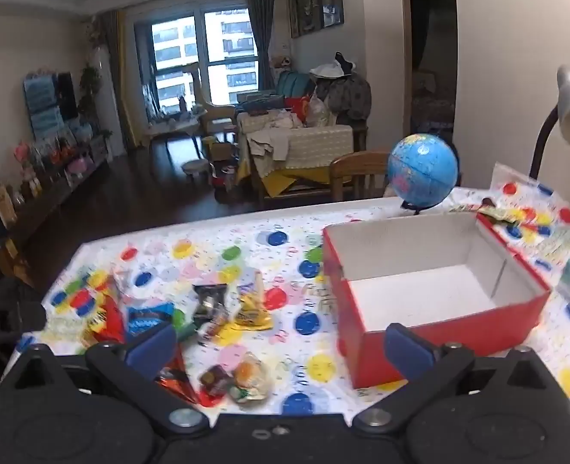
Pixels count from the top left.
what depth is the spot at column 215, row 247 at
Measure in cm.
64.5 centimetres
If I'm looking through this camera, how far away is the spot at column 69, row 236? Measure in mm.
2278 millimetres
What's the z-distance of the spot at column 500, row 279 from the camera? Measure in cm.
42.6 centimetres
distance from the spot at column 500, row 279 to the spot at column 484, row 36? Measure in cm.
99.2 centimetres
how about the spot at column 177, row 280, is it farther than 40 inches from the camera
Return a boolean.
false
